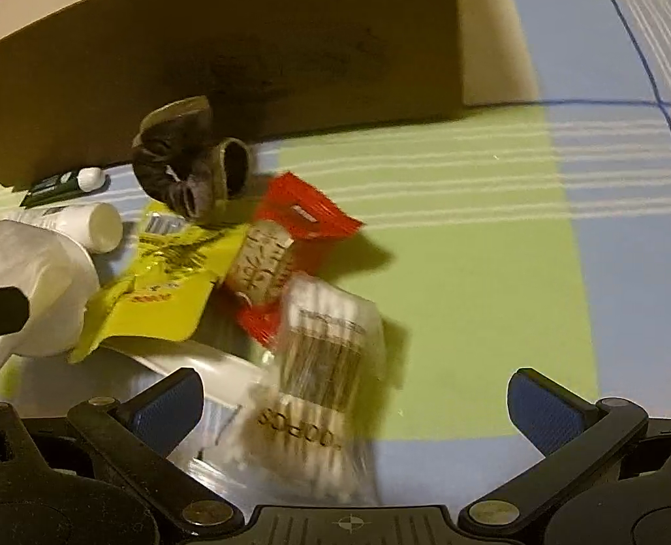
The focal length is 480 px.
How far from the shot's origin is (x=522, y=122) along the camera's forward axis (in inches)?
9.27

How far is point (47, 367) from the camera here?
0.763ft

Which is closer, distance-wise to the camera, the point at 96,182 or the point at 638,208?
the point at 638,208

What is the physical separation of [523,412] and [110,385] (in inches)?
7.46

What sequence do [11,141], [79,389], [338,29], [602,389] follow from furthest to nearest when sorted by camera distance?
1. [11,141]
2. [79,389]
3. [338,29]
4. [602,389]

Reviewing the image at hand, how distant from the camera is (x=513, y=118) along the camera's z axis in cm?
23.7

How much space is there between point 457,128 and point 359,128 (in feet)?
0.17

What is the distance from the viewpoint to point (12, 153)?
27.6cm

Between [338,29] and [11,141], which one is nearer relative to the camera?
[338,29]

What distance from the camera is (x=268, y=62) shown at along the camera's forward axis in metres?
0.21

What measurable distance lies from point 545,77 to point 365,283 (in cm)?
16.0

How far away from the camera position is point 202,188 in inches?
8.78

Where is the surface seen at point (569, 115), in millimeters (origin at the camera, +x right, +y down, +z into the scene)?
(125, -83, 230)

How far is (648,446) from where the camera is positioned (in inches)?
2.93

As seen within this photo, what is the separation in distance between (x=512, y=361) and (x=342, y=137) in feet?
0.48

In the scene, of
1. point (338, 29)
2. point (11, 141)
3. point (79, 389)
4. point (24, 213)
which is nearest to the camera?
point (338, 29)

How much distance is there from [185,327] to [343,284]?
0.07 m

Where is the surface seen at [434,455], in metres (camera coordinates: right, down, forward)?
(0.037, 0.070, 0.174)

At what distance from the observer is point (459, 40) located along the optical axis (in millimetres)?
199

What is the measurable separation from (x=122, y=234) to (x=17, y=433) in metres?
0.20

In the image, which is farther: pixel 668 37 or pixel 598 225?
pixel 668 37

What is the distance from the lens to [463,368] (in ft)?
0.61

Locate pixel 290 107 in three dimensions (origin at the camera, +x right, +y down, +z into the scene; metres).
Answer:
(-0.024, -0.085, 0.243)
